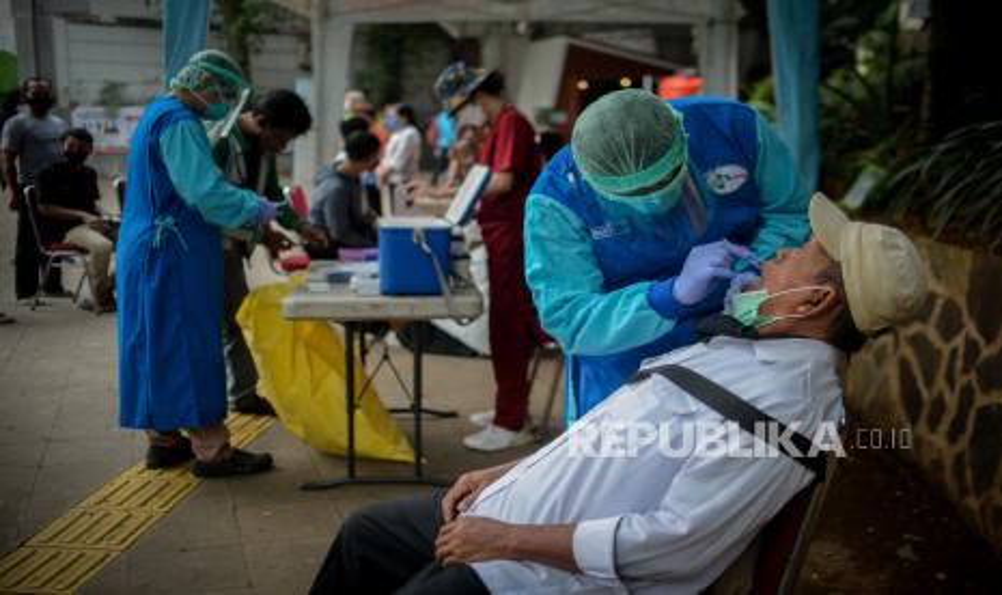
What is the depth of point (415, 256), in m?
3.547
